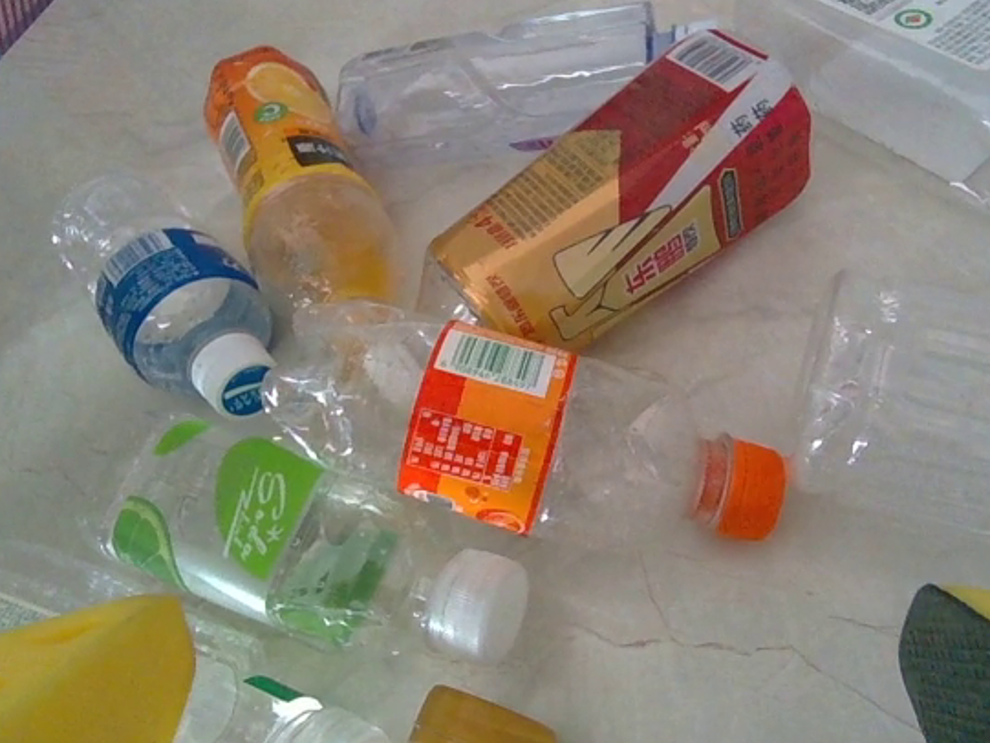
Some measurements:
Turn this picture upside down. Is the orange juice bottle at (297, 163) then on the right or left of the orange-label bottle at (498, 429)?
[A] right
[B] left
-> A
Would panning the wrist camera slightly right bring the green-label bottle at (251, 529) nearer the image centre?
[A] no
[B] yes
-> A
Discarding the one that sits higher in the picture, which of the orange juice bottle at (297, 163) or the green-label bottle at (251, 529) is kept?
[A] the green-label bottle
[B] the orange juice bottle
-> A
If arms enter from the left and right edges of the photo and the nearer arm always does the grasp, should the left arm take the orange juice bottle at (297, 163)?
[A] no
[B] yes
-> B
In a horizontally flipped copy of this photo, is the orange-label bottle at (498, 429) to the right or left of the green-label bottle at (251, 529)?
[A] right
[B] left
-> B
